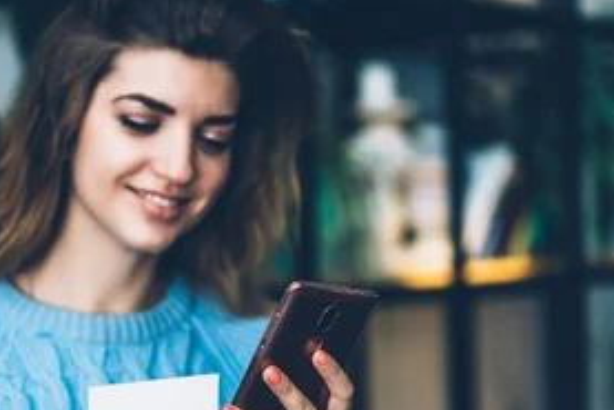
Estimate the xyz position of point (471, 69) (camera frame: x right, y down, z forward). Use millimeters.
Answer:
(524, -431, 5122)

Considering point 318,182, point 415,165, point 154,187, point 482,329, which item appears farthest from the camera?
point 482,329

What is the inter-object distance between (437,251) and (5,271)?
2.78 m

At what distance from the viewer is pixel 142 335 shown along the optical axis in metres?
1.79

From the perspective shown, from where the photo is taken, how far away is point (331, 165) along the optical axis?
427 centimetres

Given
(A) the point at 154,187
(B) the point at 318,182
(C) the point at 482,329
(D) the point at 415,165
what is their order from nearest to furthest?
(A) the point at 154,187
(B) the point at 318,182
(D) the point at 415,165
(C) the point at 482,329

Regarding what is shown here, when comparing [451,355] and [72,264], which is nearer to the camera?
[72,264]

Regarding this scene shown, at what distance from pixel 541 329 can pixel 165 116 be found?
14.1 feet

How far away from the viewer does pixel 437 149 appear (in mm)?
4551

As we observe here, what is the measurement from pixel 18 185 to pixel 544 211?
131 inches

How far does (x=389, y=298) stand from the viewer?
3.91 meters

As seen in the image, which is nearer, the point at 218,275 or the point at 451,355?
the point at 218,275

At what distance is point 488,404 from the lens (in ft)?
18.3

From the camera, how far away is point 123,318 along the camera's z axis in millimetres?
1782

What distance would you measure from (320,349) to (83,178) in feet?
1.36

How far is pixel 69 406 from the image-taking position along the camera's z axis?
169 cm

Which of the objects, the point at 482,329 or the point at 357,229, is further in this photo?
the point at 482,329

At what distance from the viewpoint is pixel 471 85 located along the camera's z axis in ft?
16.5

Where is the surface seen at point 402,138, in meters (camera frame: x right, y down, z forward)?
(0.27, -0.19, 4.52)

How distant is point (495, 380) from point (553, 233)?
2.66ft

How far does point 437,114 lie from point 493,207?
455 mm

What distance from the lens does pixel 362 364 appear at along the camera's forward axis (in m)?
4.36

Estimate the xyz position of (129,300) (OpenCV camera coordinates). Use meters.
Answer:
(-0.20, 0.11, 1.80)
